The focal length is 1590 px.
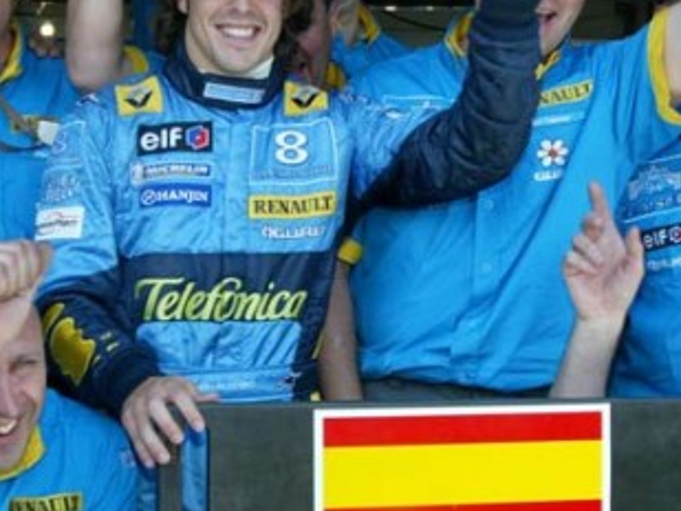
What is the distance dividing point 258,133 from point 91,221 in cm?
32

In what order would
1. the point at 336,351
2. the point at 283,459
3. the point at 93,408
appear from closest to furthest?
the point at 283,459, the point at 93,408, the point at 336,351

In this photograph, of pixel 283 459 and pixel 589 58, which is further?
pixel 589 58

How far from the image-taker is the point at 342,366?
2.91 m

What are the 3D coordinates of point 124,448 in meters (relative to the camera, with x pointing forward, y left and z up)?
(2.54, 0.35, -0.31)

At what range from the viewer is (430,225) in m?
3.01

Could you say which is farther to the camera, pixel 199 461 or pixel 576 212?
pixel 576 212

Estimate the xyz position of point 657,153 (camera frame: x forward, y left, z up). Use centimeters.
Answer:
(317, -62, 20)

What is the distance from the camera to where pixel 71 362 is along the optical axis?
93.8 inches

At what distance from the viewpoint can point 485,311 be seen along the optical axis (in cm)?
299

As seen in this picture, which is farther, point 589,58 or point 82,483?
point 589,58

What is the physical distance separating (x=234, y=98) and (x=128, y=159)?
20 centimetres

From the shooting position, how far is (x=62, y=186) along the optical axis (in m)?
2.59

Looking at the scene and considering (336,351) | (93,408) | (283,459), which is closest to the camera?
(283,459)

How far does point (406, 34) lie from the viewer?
241 inches

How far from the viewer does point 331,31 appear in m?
3.36

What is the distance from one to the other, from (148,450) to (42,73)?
5.24 feet

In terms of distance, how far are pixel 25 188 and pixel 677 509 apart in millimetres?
1724

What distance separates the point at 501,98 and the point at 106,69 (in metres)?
0.85

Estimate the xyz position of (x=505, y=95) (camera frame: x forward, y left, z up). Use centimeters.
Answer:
(258, -26, 25)

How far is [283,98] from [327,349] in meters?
0.49

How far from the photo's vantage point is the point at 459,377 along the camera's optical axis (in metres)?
3.00

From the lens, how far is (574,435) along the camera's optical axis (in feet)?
6.04
